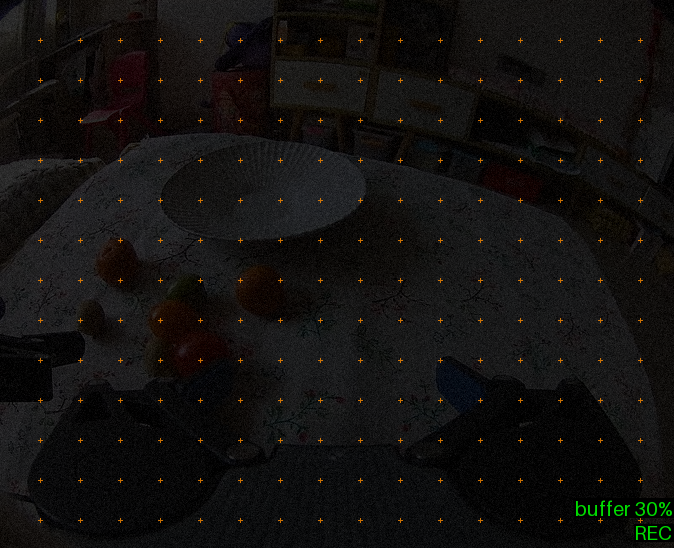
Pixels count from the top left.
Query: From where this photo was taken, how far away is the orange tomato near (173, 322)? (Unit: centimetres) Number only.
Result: 19.1
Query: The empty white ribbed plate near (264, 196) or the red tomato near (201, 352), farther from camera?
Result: empty white ribbed plate
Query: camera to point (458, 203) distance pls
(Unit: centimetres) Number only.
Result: 39.8
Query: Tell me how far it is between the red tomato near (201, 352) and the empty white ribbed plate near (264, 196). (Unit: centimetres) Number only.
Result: 21.3
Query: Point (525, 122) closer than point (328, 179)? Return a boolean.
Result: false
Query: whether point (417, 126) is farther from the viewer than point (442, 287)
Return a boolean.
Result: true
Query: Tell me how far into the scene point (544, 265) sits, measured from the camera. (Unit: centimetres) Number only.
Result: 32.5
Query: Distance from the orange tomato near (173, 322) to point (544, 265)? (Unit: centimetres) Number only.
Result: 39.5
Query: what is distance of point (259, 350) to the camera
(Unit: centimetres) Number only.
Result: 21.1
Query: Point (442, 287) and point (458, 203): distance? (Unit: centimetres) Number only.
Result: 18.3
